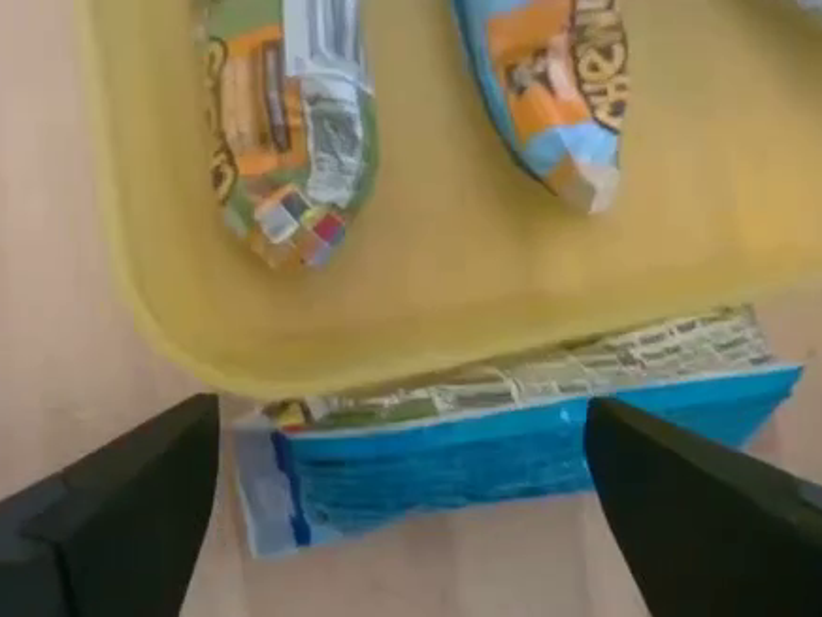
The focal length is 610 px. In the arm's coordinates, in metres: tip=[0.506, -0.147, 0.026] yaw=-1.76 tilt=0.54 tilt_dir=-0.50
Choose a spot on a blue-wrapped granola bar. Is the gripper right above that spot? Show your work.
Blue-wrapped granola bar: at (498, 463)
Going straight down, the gripper lands at: (401, 439)
Gap right in the image ≈ 0.018 m
Gap up in the image ≈ -0.005 m
Image right, in the arm's axes = (cos(yaw), sin(yaw)) = (cos(-1.76), sin(-1.76)) = (-0.188, -0.982)
Image up, in the arm's axes = (-sin(yaw), cos(yaw)) = (0.982, -0.188)
Move = gap right × image right + gap up × image up = 0.018 × (-0.188, -0.982) + (-0.005) × (0.982, -0.188) = (-0.008, -0.017) m
Target = tip + move = (0.506, -0.147) + (-0.008, -0.017) = (0.498, -0.164) m
Distance to move = √((-0.008)² + (-0.017)²) = 0.019 m
Lined up (within 0.02 m)? 0.019 < 0.02, so yes
